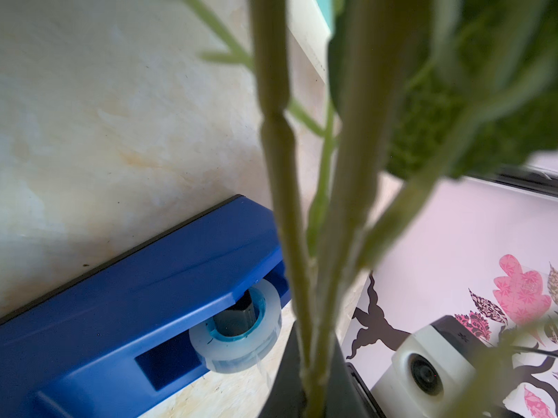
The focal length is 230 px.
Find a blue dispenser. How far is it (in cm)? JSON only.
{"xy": [92, 353], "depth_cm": 9.0}
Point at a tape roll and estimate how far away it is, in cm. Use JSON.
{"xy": [227, 354], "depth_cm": 11.7}
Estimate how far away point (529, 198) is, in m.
0.622
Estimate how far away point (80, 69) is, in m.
0.098
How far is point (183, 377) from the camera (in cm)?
12.0
